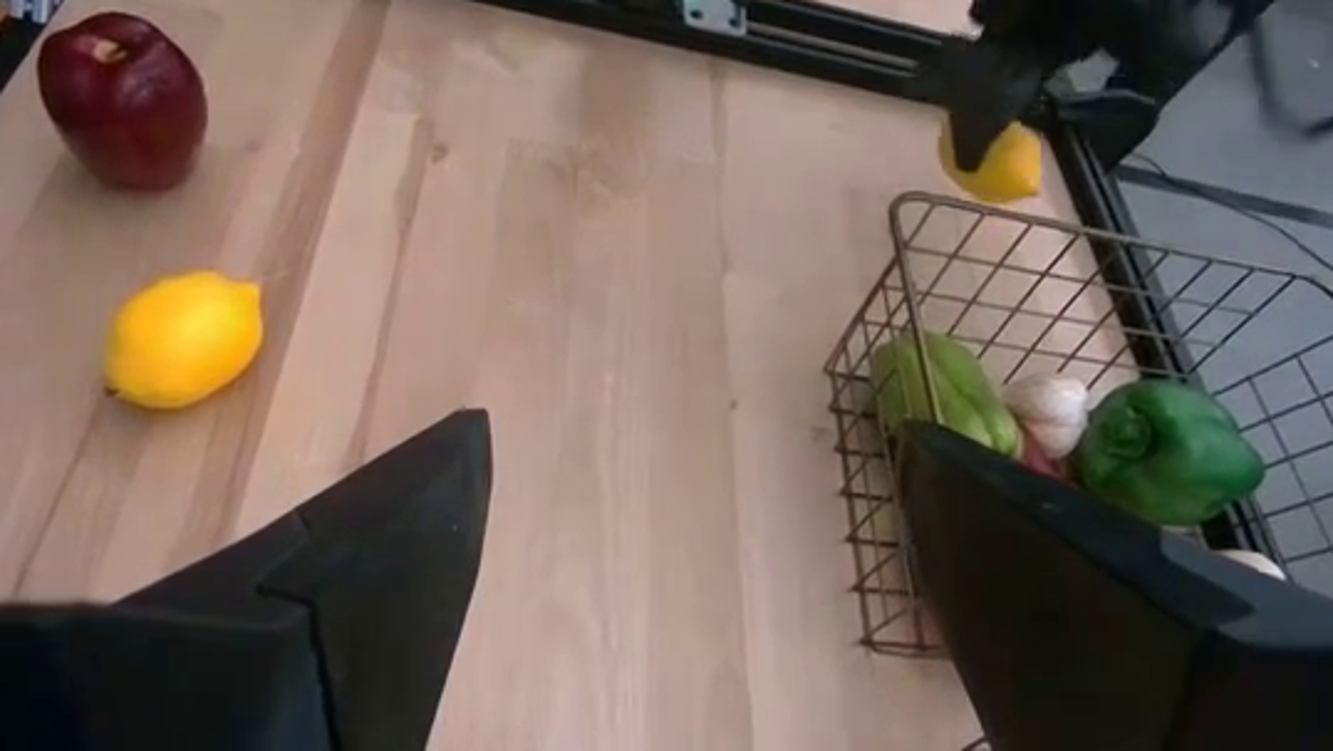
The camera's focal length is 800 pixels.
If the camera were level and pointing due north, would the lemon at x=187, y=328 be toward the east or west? west
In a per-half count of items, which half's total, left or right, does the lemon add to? left
